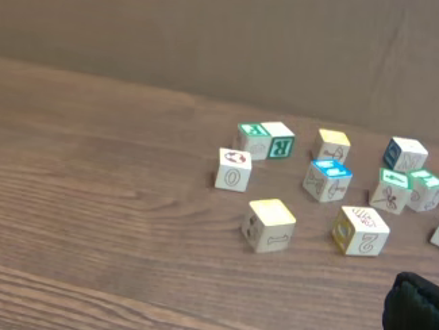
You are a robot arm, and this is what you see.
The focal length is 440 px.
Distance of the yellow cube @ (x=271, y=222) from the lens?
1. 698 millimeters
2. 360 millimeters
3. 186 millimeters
2. 360 millimeters
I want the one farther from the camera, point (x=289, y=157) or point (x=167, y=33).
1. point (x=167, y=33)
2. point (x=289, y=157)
1. point (x=167, y=33)
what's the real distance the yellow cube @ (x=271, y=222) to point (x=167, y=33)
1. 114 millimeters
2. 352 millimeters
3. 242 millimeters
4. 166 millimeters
2. 352 millimeters
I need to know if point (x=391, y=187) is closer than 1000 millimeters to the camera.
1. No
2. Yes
2. Yes
